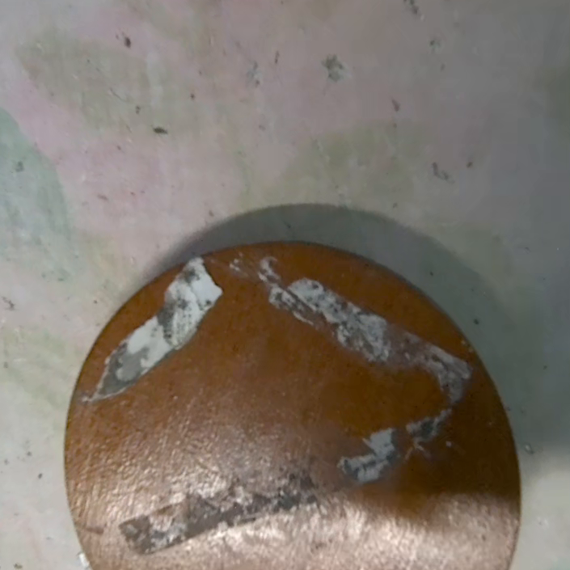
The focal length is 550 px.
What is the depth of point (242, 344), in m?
0.122
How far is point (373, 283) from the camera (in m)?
0.118
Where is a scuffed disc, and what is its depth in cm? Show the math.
Pixel: (297, 471)
Edge pixels: (68, 490), (513, 450)
Span in the image = sqrt((513 - 68)^2 + (490 - 450)^2) = 447 px
Physical span: about 10.6 cm
Distance = focal length * physical span / span in the image = 550 * 10.6 / 447 = 13.0 cm
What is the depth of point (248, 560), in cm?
12.9
